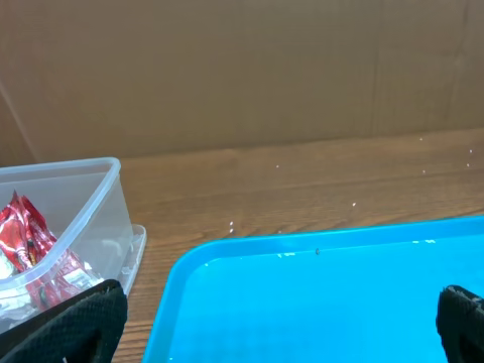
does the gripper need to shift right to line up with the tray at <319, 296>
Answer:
yes
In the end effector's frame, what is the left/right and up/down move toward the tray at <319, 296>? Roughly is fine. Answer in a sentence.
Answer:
To center the tray at <319, 296> on the tool axis, the gripper moves 1 inch right and 6 inches down.
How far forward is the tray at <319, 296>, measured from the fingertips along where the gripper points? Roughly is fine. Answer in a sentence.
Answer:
The along-axis distance from the fingertips to the tray at <319, 296> works out to 6 inches.
